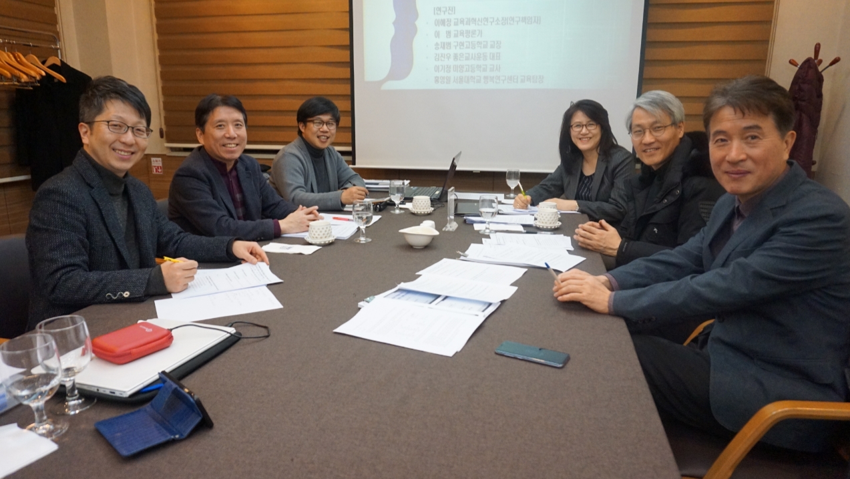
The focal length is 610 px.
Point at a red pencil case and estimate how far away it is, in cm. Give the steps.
Position in the image: (131, 343)
Edge pixels: (93, 351), (171, 335)
Size in pixels = √((171 − 93)² + (351 − 335)²) = 80 px
True size ≈ 14.0 cm
Distance = focal length × true size ÷ size in pixels = 610 × 14.0 ÷ 80 = 106.8 cm
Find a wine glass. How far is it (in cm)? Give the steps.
Position in the image: (70, 357)
Edge pixels: (65, 316), (75, 413)
Size in pixels = √((75 − 65)² + (413 − 316)²) = 98 px
True size ≈ 15.7 cm
Distance = focal length × true size ÷ size in pixels = 610 × 15.7 ÷ 98 = 97.7 cm
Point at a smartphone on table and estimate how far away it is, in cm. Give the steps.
Position in the image: (533, 354)
Edge pixels: (495, 348), (569, 360)
Size in pixels = √((569 − 495)² + (360 − 348)²) = 75 px
True size ≈ 13.6 cm
Distance = focal length × true size ÷ size in pixels = 610 × 13.6 ÷ 75 = 110.6 cm
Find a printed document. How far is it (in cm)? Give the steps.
Position in the image: (411, 327)
Edge pixels: (336, 329), (474, 330)
Size in pixels = √((474 − 336)² + (330 − 329)²) = 138 px
True size ≈ 28.0 cm
Distance = focal length × true size ÷ size in pixels = 610 × 28.0 ÷ 138 = 123.8 cm
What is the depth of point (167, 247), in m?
1.832
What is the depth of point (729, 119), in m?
1.404
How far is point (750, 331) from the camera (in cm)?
132.8
